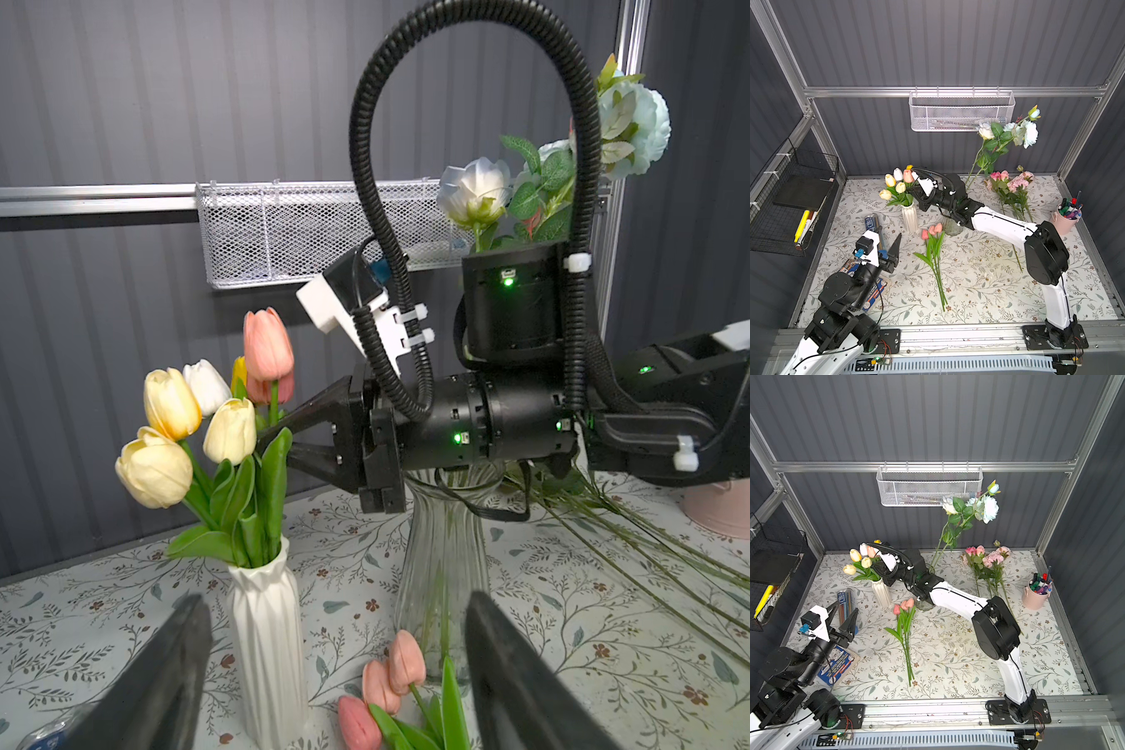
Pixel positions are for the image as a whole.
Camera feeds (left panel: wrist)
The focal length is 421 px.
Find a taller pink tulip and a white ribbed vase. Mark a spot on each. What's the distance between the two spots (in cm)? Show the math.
Taller pink tulip: at (268, 345), depth ≈ 29.7 cm
White ribbed vase: at (268, 636), depth ≈ 33.8 cm
Difference in the image plane ≈ 21.6 cm
Depth difference = 33.8 - 29.7 = 4.1 cm
Distance = √(difference in the image plane² + depth difference²) = √(21.6² + 4.1²) = 22.0 cm
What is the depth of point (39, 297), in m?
0.523
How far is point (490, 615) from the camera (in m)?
0.084
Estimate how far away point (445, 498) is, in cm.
34.4
